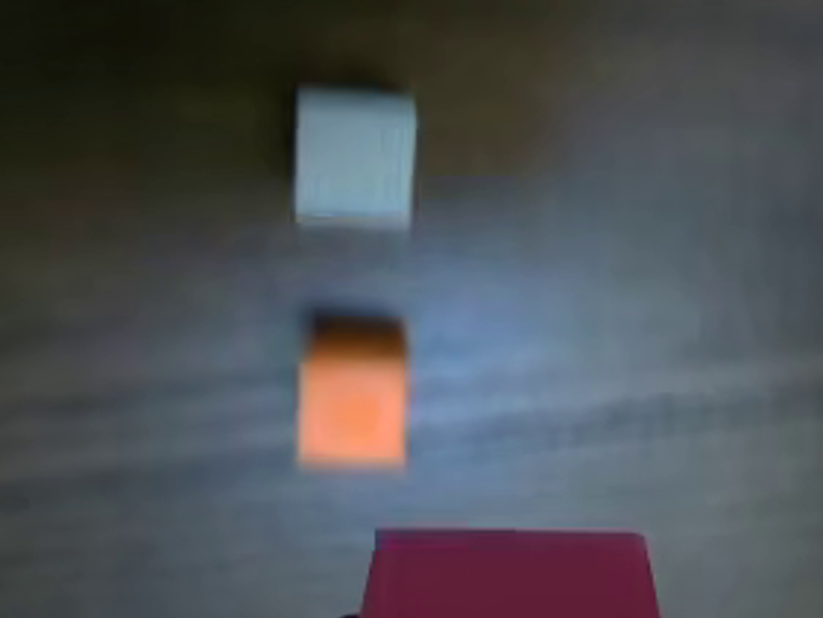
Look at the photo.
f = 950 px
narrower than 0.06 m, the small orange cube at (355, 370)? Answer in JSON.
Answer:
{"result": true}
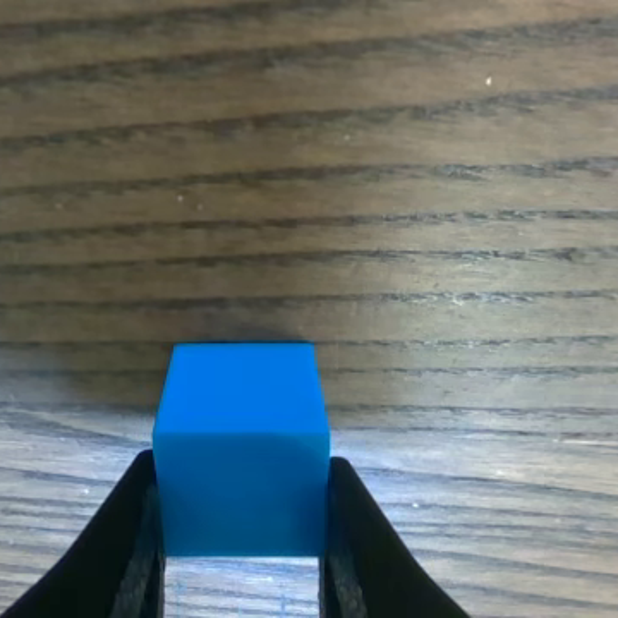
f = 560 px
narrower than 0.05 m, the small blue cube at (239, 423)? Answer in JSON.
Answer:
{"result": true}
